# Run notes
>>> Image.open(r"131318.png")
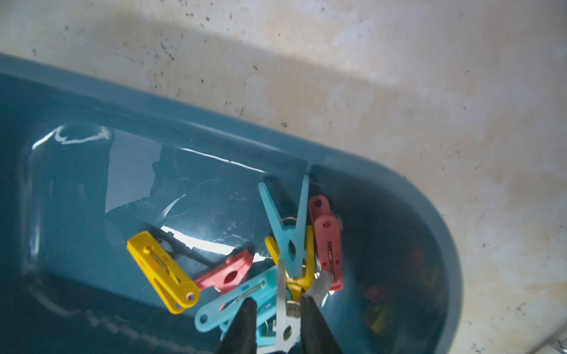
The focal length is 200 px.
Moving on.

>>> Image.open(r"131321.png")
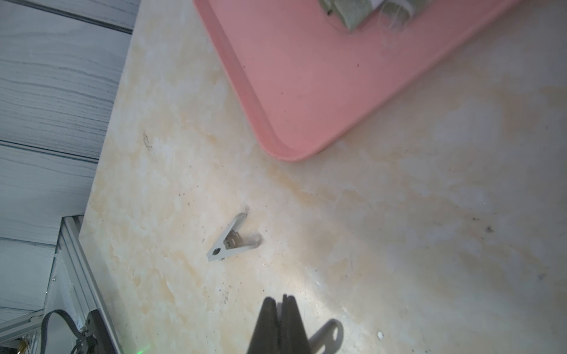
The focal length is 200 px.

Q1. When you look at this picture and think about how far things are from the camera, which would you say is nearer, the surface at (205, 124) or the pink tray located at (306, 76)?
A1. The closer one is the pink tray located at (306, 76).

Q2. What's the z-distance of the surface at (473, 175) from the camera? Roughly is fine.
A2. Roughly 10 cm from the viewpoint.

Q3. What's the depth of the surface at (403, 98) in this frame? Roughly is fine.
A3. Somewhere near 12 cm.

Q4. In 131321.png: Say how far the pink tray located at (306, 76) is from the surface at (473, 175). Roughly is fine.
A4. Approximately 12 cm.

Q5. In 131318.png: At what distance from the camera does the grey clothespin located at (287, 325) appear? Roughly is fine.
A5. 12 cm, roughly.

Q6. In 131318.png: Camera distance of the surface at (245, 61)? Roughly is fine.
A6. Looks like 12 cm.

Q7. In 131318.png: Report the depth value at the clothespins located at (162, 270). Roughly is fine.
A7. I'd estimate 12 cm.

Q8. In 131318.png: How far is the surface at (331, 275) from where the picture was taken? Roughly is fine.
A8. It's about 12 cm away.

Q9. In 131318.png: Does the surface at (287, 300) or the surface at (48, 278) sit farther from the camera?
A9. The farther one is the surface at (48, 278).

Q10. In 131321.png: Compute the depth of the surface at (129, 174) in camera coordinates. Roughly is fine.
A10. Close to 31 cm.

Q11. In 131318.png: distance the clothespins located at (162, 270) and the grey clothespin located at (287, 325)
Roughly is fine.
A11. Estimated: 8 cm.

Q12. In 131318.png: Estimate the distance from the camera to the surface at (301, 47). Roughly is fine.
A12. Approximately 11 cm.

